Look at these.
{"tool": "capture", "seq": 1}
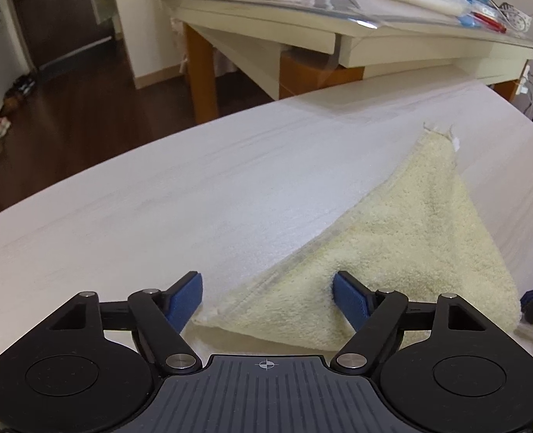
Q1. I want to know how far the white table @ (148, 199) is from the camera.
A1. About 21.7 centimetres

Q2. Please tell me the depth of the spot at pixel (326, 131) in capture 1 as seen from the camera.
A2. About 26.4 centimetres

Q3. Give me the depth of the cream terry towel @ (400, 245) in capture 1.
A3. About 17.6 centimetres

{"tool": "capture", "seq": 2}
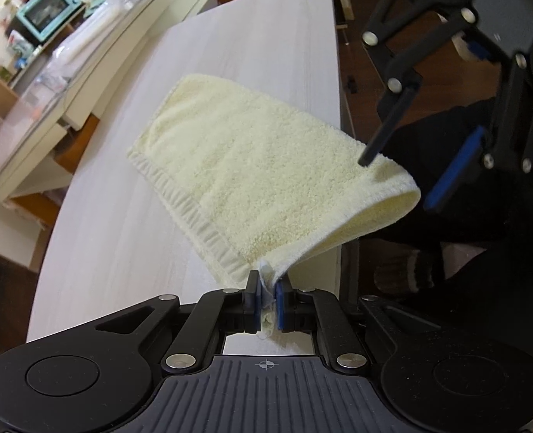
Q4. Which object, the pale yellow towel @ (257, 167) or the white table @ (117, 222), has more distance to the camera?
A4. The white table

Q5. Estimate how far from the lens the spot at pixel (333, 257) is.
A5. About 17.6 centimetres

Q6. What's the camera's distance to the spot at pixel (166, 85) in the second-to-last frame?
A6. About 157.5 centimetres

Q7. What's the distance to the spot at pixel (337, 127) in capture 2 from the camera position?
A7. About 21.9 centimetres

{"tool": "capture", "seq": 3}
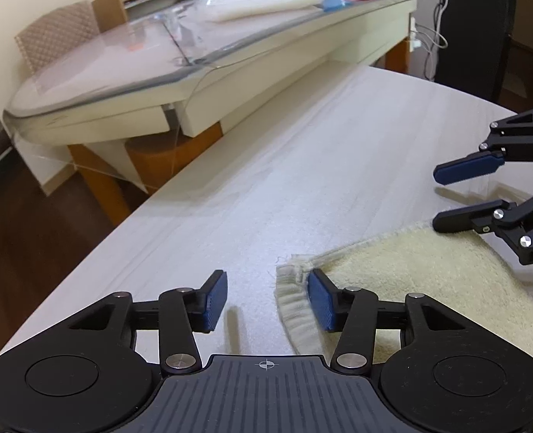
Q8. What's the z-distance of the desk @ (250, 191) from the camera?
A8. About 24.0 centimetres

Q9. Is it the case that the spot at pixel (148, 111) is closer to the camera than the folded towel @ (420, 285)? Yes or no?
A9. No

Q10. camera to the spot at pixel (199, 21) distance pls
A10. About 35.2 centimetres

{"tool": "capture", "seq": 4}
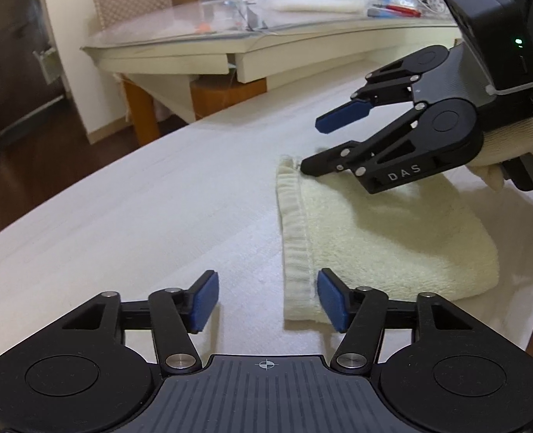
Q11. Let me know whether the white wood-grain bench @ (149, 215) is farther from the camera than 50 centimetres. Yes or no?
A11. No

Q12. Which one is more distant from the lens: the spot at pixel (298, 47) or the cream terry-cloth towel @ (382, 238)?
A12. The spot at pixel (298, 47)

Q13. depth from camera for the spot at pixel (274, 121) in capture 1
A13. About 27.4 centimetres

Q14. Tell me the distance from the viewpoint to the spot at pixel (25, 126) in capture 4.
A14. About 196.5 centimetres

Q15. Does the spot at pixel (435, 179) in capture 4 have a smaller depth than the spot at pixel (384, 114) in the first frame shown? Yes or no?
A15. Yes

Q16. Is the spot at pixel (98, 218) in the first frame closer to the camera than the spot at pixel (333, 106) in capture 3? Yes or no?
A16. Yes

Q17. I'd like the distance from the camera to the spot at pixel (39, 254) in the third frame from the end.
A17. About 145.4 centimetres

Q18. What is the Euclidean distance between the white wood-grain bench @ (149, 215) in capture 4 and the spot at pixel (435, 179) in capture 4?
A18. About 24.0 centimetres

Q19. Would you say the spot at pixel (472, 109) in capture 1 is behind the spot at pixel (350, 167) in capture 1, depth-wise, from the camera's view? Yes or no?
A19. Yes

